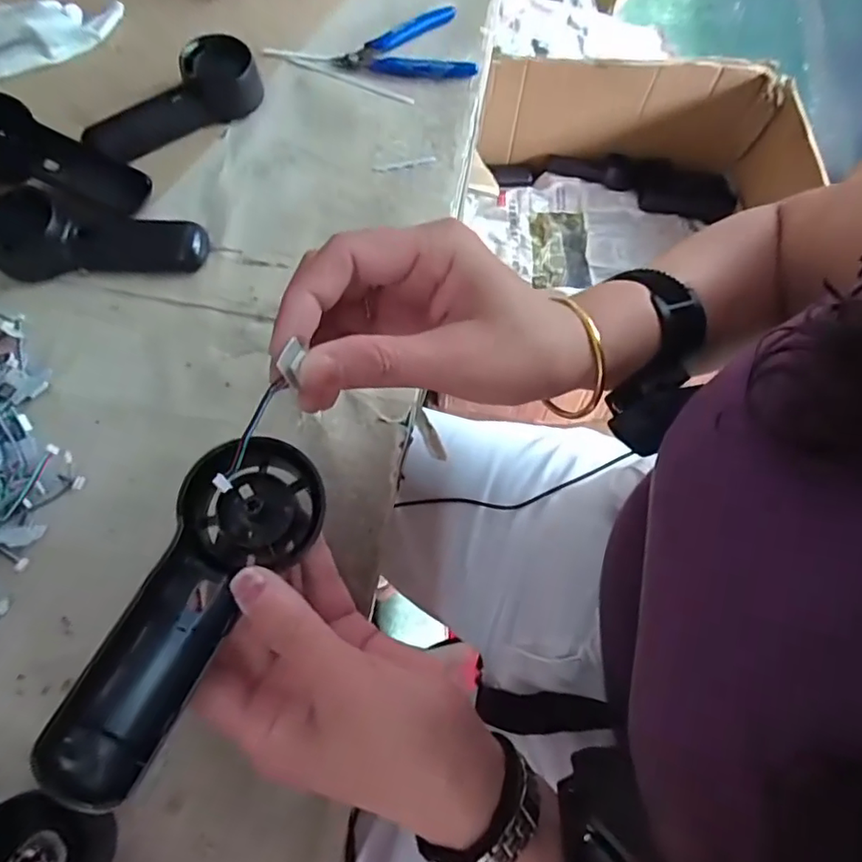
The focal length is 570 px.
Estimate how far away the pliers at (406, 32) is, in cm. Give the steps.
Edges: (332, 62), (455, 15)
True size across the line of sight ≈ 11.6 cm
Size in pixels = √((455 − 332)² + (62 − 15)²) = 132 px
Depth = focal length × true size / size in pixels = 570 × 11.6 / 132 = 50.1 cm
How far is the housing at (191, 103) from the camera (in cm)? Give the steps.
Edges: (81, 138), (258, 69)
True size across the line of sight ≈ 15.1 cm
Size in pixels = √((258 − 81)² + (138 − 69)²) = 190 px
Depth = focal length × true size / size in pixels = 570 × 15.1 / 190 = 45.3 cm
